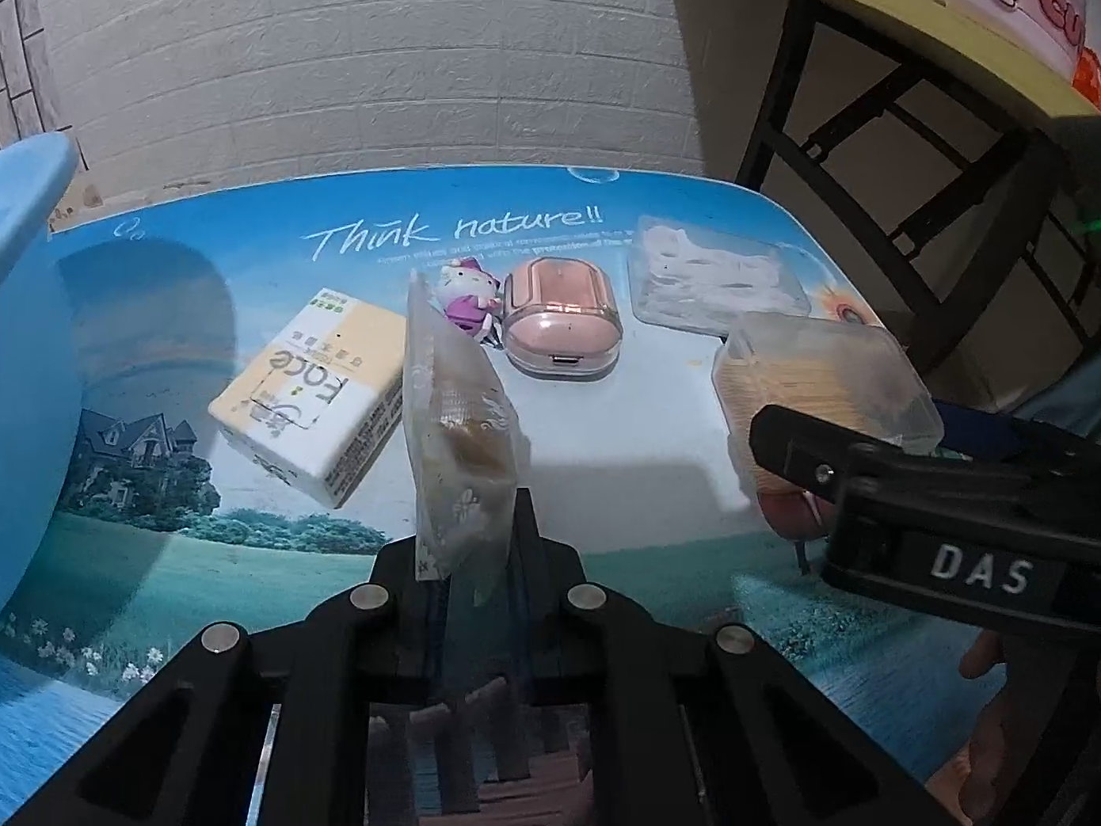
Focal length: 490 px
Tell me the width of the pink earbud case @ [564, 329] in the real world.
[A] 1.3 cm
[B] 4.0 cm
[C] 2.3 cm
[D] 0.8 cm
B
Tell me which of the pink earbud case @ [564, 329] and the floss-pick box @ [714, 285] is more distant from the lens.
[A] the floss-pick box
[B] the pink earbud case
A
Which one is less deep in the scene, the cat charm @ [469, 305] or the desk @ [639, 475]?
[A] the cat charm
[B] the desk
B
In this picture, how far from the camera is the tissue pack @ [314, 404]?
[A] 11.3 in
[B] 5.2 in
B
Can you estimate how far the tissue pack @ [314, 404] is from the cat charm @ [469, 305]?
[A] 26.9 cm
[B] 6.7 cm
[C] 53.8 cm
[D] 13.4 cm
B
